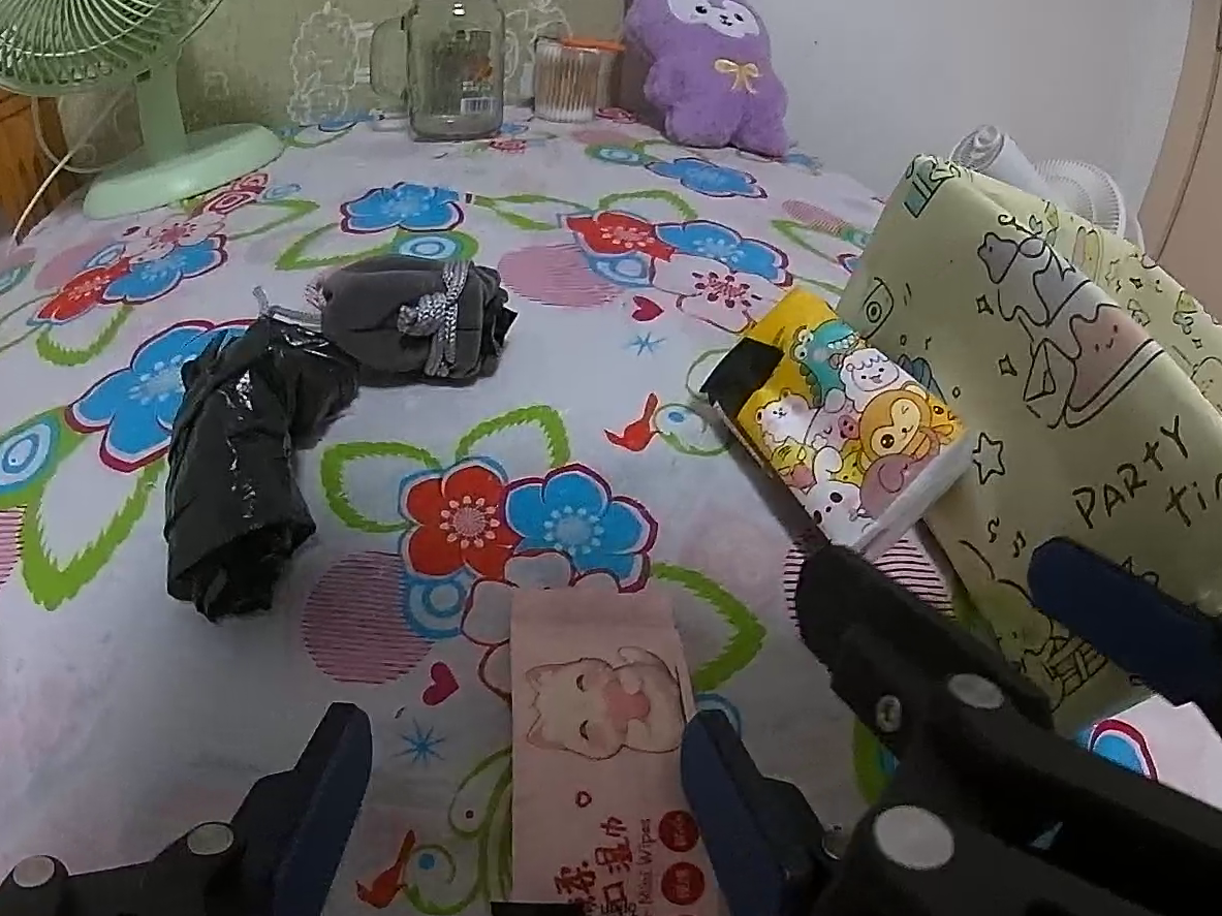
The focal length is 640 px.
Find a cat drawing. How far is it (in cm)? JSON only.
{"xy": [592, 705], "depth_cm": 12.7}
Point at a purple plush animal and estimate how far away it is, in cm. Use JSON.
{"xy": [712, 59], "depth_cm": 39.1}
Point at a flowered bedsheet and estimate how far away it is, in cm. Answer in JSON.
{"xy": [30, 658], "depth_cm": 13.6}
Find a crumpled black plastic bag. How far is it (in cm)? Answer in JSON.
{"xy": [237, 472], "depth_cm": 14.2}
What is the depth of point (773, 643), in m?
0.149
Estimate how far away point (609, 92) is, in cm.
50.8
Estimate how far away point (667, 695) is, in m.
0.130
